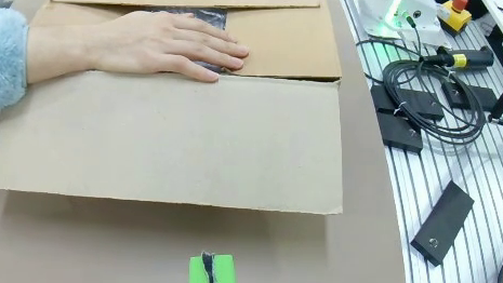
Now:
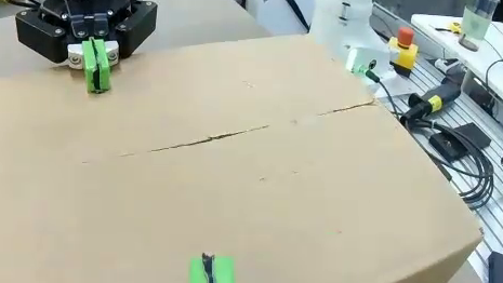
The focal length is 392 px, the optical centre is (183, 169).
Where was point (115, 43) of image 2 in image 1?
out of view
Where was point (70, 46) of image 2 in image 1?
out of view
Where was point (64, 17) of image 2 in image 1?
out of view
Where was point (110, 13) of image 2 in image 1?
out of view
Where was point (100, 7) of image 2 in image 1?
out of view
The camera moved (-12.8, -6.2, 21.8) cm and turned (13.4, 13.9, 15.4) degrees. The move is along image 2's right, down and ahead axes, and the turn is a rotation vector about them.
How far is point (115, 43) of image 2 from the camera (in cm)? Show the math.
In image 1: out of view, so can't triangulate
Depth by eye ~ 29.8 cm
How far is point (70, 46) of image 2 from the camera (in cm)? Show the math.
In image 1: out of view, so can't triangulate
Depth by eye ~ 28.7 cm
